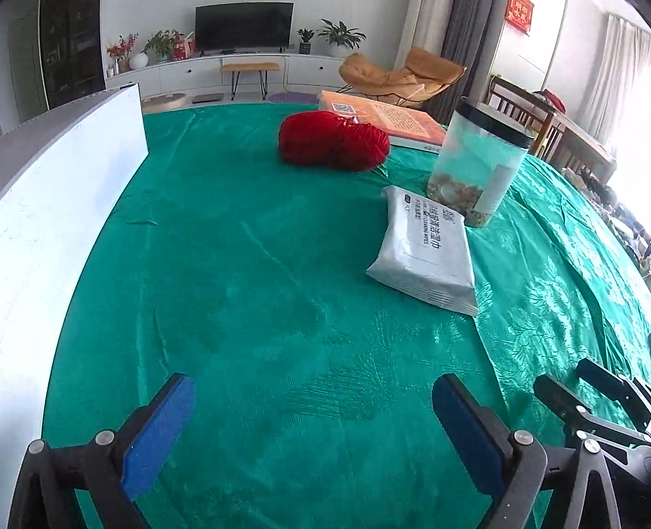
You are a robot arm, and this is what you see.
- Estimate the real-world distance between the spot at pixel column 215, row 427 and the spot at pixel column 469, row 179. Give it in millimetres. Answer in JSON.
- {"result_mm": 279}
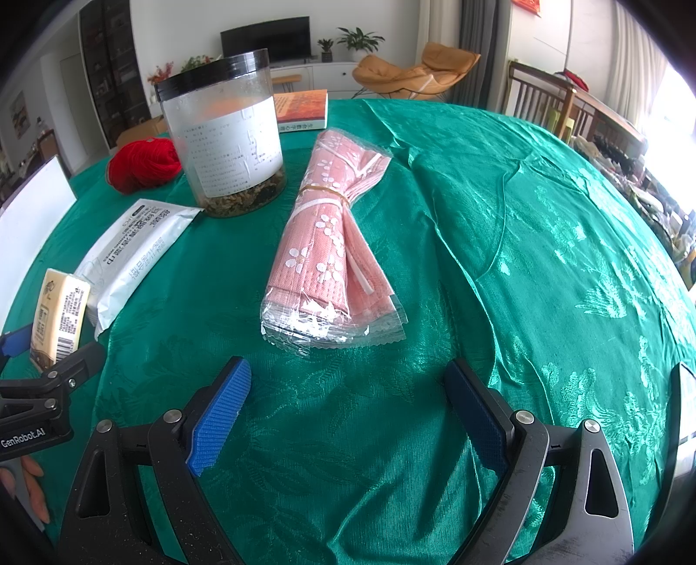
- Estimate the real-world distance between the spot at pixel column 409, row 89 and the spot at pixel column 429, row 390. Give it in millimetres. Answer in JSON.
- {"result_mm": 1765}
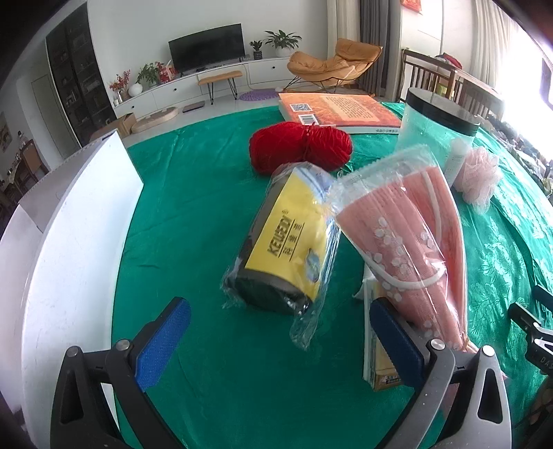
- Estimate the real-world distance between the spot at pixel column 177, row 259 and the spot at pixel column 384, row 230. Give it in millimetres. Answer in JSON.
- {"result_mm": 173}
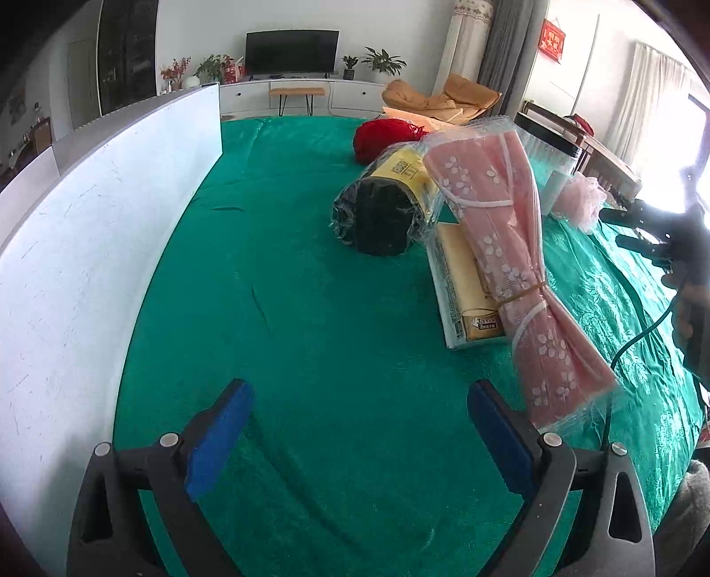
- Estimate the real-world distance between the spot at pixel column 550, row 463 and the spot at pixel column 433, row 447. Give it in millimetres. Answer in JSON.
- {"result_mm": 63}
